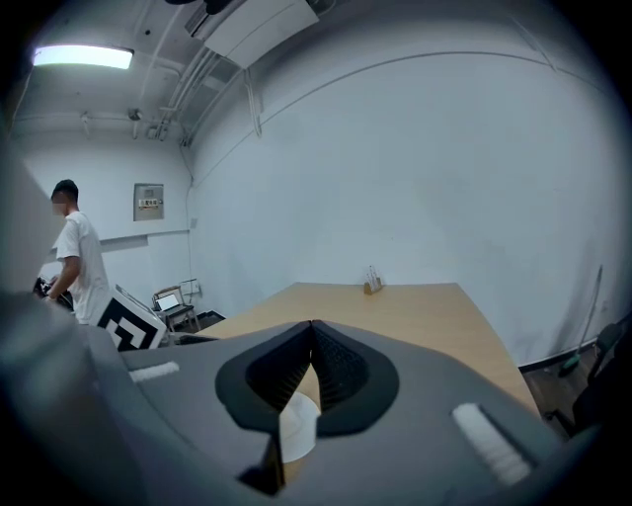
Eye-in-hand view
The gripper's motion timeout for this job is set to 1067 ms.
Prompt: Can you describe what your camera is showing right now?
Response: A dark gripper is in front of a light wooden table in a white-walled room, with a small object at the table's far end and a person in a white shirt off to the left.

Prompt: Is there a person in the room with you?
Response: Yes, on the left.

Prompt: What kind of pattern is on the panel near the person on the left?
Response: A blocky black-and-white marker pattern.

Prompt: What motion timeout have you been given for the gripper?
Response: 1067 ms.

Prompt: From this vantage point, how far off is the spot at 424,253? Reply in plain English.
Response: The range from the camera to the spot at 424,253 is 24.0 inches.

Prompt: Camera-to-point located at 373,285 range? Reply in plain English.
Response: Measured from the camera, the point located at 373,285 is 26.4 inches away.

